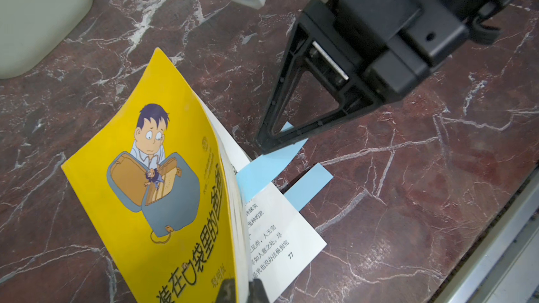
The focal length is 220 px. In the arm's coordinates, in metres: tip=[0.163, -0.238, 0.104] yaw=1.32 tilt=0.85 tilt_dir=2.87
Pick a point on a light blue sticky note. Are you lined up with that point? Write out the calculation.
Light blue sticky note: pixel (304, 190)
Where the gripper would land if lowered vertically: (238, 272)
Error right in the image ≈ 0.062 m
Error up in the image ≈ 0.067 m
Image right, in the arm's axes = (cos(yaw), sin(yaw)) = (cos(1.32), sin(1.32)) = (0.248, 0.969)
Image up, in the arm's axes = (-sin(yaw), cos(yaw)) = (-0.969, 0.248)
Move = error right * image right + error up * image up = 0.062 * (0.248, 0.969) + 0.067 * (-0.969, 0.248) = (-0.050, 0.077) m
New position = tip + move = (0.163, -0.238) + (-0.050, 0.077) = (0.113, -0.161) m
Length of the move = sqrt((-0.050)^2 + 0.077^2) = 0.092 m
Lined up (within 0.02 m)? 0.092 >= 0.02, so no
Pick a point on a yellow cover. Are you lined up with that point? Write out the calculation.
Yellow cover: pixel (160, 215)
Where the gripper would land if lowered vertically: (238, 272)
Error right in the image ≈ -0.066 m
Error up in the image ≈ 0.042 m
Image right, in the arm's axes = (cos(yaw), sin(yaw)) = (cos(1.32), sin(1.32)) = (0.248, 0.969)
Image up, in the arm's axes = (-sin(yaw), cos(yaw)) = (-0.969, 0.248)
Move = error right * image right + error up * image up = -0.066 * (0.248, 0.969) + 0.042 * (-0.969, 0.248) = (-0.057, -0.054) m
New position = tip + move = (0.163, -0.238) + (-0.057, -0.054) = (0.106, -0.292) m
Length of the move = sqrt((-0.057)^2 + (-0.054)^2) = 0.079 m
Lined up (within 0.02 m)? 0.079 >= 0.02, so no
